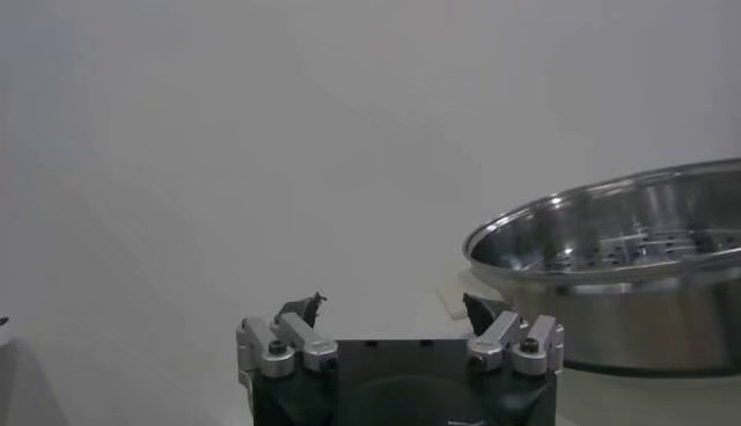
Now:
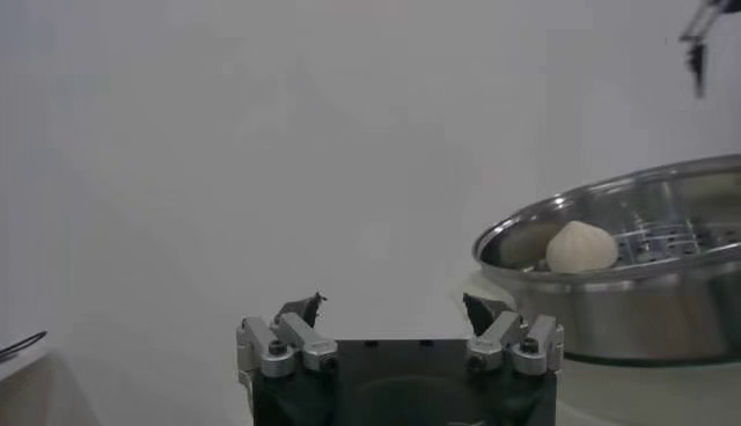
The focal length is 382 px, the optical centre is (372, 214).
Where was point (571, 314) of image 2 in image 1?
[565, 316]
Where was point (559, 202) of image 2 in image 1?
[556, 201]
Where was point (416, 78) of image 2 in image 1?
[414, 69]
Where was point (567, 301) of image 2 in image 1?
[562, 302]
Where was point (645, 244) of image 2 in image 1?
[642, 249]
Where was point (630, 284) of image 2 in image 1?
[628, 287]
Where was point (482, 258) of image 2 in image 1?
[473, 256]
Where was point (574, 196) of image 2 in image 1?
[572, 196]
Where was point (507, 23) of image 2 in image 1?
[511, 18]
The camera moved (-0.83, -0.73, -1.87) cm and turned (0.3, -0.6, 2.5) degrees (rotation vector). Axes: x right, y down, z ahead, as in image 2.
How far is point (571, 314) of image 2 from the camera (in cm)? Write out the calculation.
In image 1: (565, 316)
Lens distortion: small
Corrected for the turn = (565, 316) rotated by (-0.3, 0.6, -2.5) degrees = (575, 310)
Disparity in x = 575 - 571 = 4 px, too small to triangulate
Depth ≈ 28.3 cm
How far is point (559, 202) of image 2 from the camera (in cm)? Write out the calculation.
In image 1: (556, 201)
Lens distortion: small
Corrected for the turn = (556, 201) rotated by (-0.3, 0.6, -2.5) degrees = (560, 195)
Disparity in y = 195 - 202 = -7 px, too small to triangulate
Depth ≈ 48.0 cm
